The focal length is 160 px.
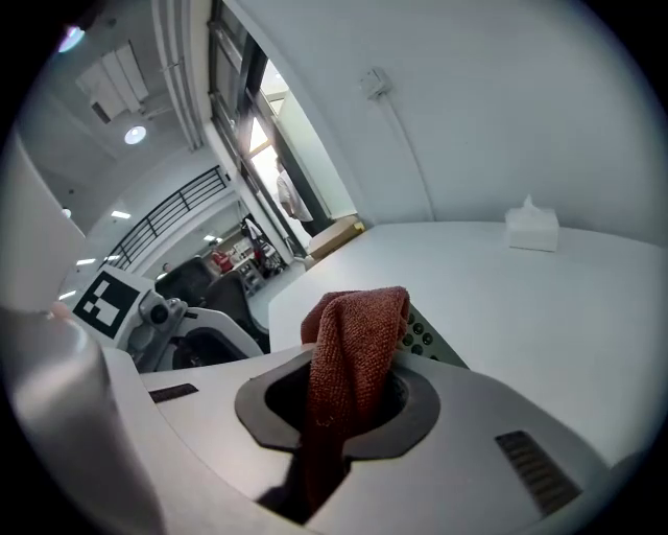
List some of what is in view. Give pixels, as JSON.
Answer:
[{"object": "small white tissue box", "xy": [532, 227]}]

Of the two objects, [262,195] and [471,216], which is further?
[262,195]

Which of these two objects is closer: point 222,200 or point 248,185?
point 248,185

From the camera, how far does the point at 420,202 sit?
20.18 inches

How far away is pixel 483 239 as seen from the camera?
0.28 metres

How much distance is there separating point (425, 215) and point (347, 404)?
0.61m

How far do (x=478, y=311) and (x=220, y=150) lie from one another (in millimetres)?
4891

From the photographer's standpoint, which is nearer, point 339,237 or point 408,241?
point 408,241

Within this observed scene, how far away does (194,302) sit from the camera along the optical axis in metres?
0.47

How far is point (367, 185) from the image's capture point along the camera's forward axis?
2.073ft

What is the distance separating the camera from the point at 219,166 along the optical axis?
3.48m

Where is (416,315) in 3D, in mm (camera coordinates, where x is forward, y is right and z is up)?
(130, 69, -45)

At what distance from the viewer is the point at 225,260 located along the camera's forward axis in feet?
11.38

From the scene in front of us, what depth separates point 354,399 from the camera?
0.06 m

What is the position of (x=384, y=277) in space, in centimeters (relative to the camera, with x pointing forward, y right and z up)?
(37.0, 10.8, -2.9)

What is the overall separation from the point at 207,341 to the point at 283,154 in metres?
1.78

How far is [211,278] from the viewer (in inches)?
21.79

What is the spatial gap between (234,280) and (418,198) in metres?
0.81
